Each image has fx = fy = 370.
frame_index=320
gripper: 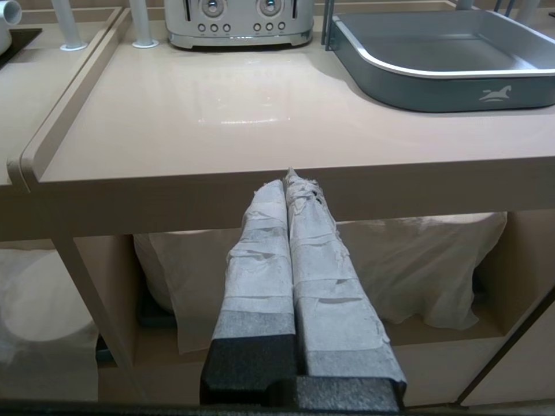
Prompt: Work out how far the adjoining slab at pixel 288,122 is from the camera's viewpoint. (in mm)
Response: 532 mm

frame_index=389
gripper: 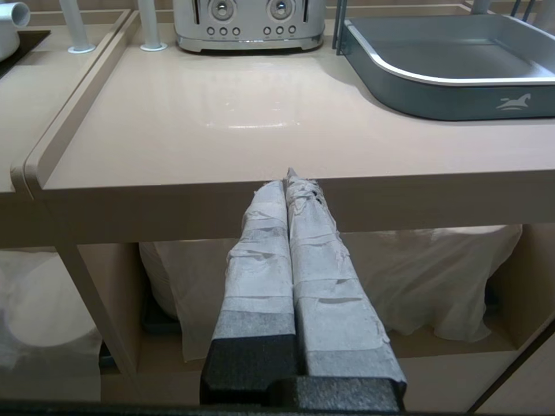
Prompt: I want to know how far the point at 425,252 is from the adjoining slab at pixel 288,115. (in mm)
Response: 377 mm

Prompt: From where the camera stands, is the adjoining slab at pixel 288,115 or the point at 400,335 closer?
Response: the adjoining slab at pixel 288,115

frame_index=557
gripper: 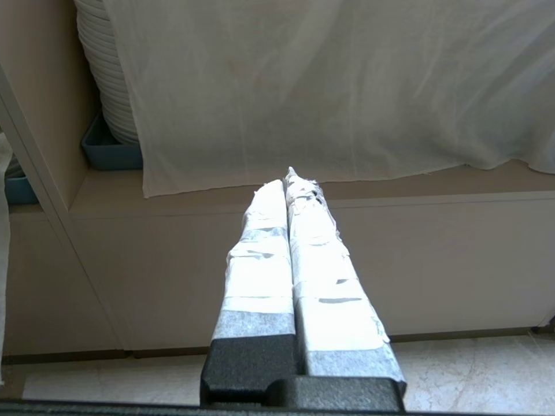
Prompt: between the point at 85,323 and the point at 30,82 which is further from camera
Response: the point at 85,323

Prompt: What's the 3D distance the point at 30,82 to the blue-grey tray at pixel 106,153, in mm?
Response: 135 mm

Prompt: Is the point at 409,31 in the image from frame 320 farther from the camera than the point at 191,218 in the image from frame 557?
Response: yes

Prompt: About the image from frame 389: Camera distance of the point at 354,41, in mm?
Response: 681 mm

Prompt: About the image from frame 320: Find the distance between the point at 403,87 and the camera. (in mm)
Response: 551 mm

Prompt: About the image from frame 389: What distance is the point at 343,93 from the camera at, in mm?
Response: 612 mm

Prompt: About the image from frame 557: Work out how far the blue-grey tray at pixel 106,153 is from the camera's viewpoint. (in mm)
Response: 502 mm

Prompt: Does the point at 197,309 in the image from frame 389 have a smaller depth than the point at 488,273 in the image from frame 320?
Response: yes

